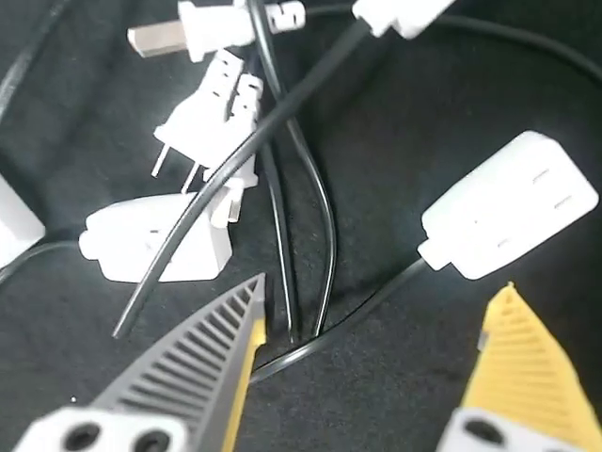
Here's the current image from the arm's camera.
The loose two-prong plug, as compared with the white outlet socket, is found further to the left in the image.
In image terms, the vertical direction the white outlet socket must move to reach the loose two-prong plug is up.
